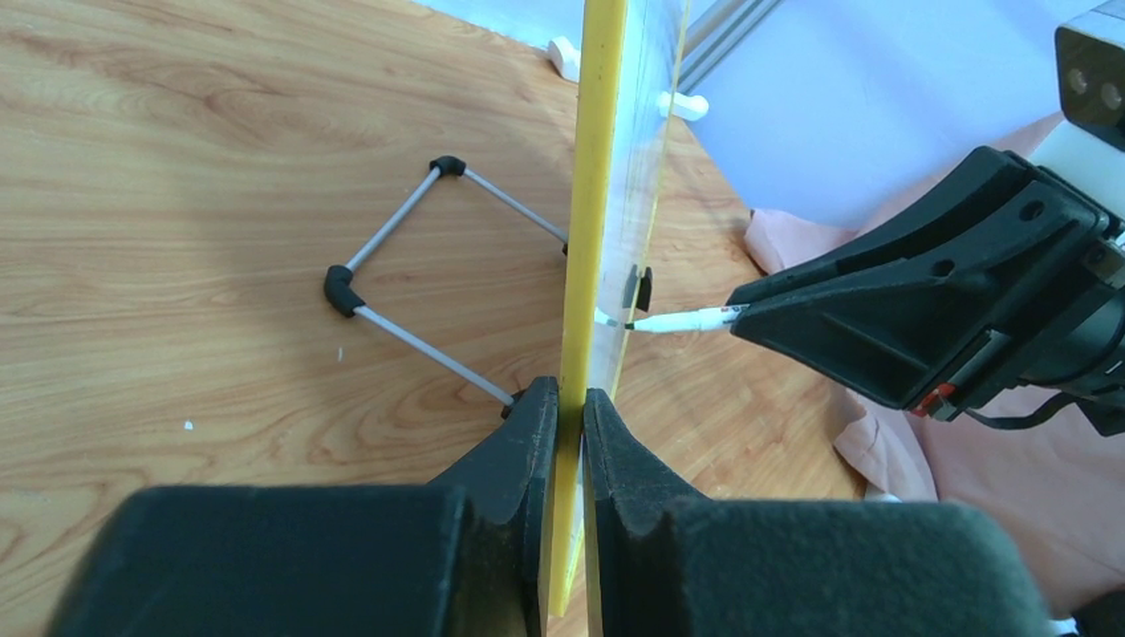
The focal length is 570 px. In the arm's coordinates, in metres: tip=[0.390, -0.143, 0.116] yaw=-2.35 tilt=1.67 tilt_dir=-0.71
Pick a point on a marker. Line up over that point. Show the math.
Marker: at (705, 319)
Where the gripper would land: (390, 544)
Error right in the picture ≈ 0.078 m
Error up in the picture ≈ 0.089 m
Picture right, in the arm's axes = (cos(yaw), sin(yaw)) = (cos(-2.35), sin(-2.35)) = (-0.703, -0.711)
Picture up, in the arm's axes = (-sin(yaw), cos(yaw)) = (0.711, -0.703)
Move = error right * picture right + error up * picture up = 0.078 * (-0.703, -0.711) + 0.089 * (0.711, -0.703) = (0.008, -0.118) m
Goal = tip + move = (0.390, -0.143) + (0.008, -0.118) = (0.398, -0.261) m
Length of the move = sqrt(0.008^2 + (-0.118)^2) = 0.118 m
Lined up to begin with (within 0.02 m)? 0.118 >= 0.02, so no
